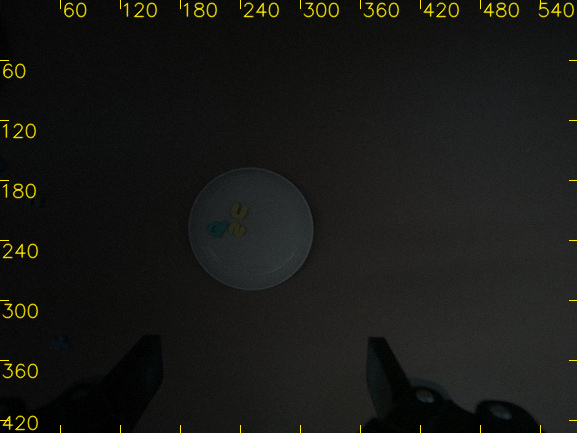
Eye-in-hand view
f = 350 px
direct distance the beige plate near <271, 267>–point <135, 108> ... 33.4 cm.
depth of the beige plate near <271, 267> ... 58.2 cm.
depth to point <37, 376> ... 61.9 cm.
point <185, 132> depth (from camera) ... 55.3 cm.
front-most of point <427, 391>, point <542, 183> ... Point <427, 391>.
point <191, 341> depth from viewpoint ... 61.1 cm.
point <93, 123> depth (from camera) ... 55.0 cm.
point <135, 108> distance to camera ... 54.7 cm.
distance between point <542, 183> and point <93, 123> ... 73.5 cm.
